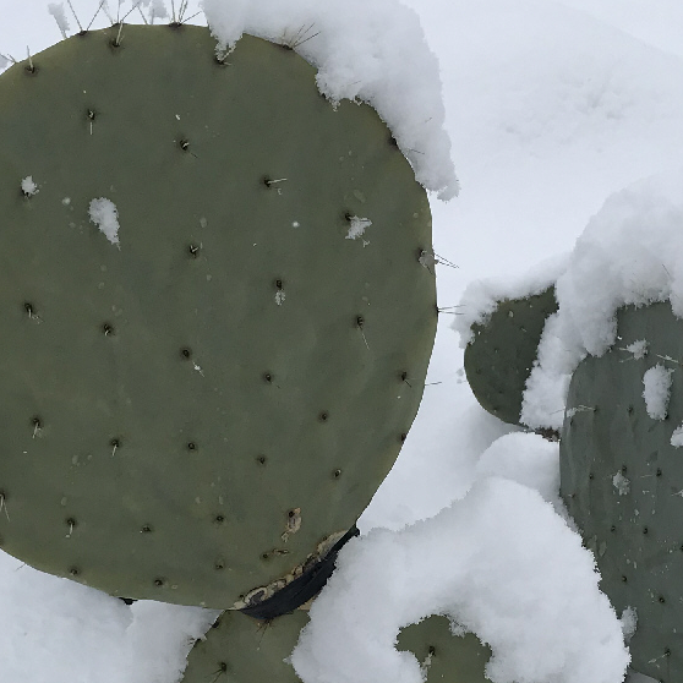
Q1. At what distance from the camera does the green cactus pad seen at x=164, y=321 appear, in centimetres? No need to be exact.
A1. 63 centimetres, roughly.

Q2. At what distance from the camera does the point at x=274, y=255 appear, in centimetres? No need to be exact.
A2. 63 centimetres, roughly.

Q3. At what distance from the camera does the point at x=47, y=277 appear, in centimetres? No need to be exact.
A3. 61 centimetres, roughly.

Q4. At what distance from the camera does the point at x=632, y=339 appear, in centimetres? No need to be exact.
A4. 87 centimetres, roughly.

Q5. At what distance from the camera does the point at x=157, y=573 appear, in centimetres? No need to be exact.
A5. 67 centimetres, roughly.

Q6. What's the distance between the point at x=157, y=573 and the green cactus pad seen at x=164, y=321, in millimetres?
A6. I get 128 millimetres.

